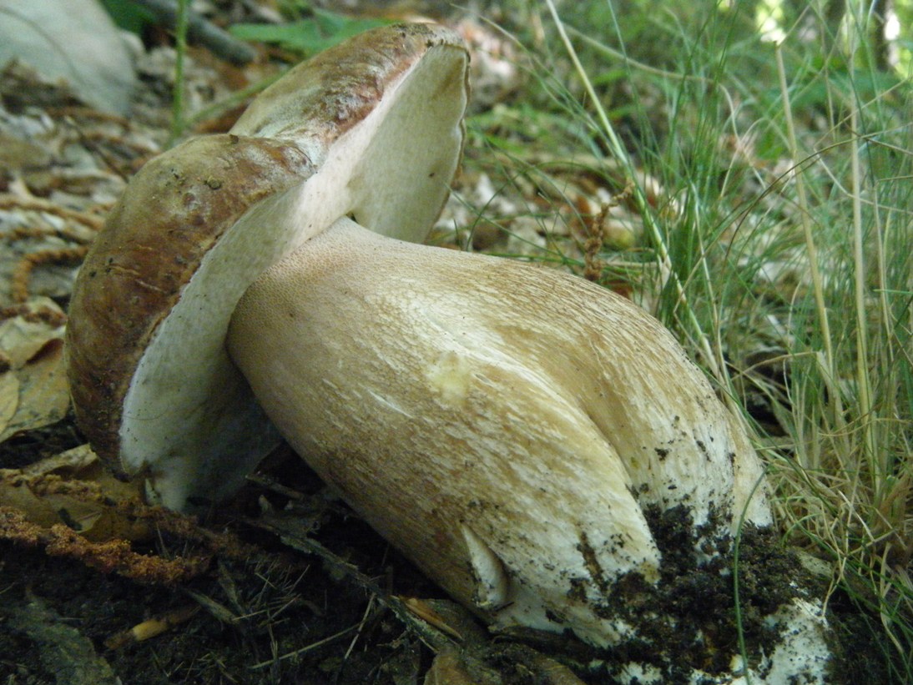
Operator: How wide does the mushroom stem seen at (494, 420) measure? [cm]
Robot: ~6.5 centimetres.
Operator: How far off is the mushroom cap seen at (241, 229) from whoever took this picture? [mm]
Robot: ~190 millimetres.
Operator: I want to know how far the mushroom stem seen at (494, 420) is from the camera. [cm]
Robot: ~18.5 centimetres.
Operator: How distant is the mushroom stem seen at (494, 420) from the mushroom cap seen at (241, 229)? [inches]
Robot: ~2.4 inches.
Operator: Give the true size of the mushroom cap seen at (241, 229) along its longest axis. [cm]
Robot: ~11.2 centimetres.
